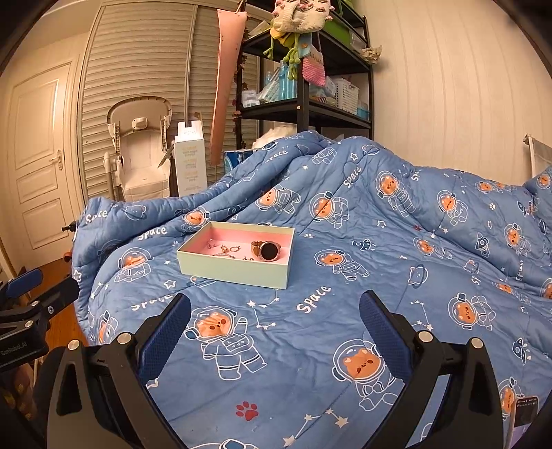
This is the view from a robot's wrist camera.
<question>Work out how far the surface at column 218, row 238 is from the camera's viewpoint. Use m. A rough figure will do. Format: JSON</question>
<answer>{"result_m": 0.49}</answer>
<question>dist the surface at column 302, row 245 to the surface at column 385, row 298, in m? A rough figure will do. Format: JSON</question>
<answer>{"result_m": 0.23}</answer>
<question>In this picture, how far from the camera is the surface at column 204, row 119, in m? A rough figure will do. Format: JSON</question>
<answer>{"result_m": 1.52}</answer>
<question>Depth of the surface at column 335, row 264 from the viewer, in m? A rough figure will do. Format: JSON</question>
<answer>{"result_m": 0.40}</answer>
